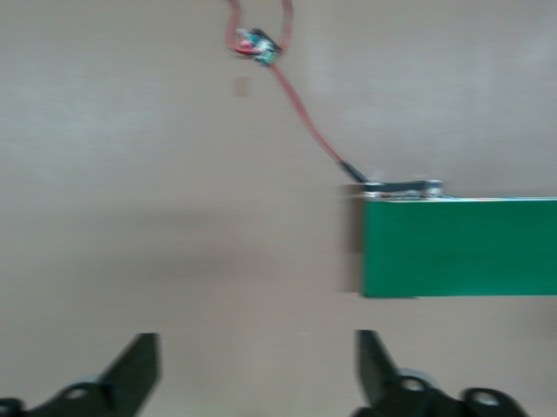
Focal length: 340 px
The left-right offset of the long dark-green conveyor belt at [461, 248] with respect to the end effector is 11.0 in right.
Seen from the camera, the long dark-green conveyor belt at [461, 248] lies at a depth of 19.7 in.
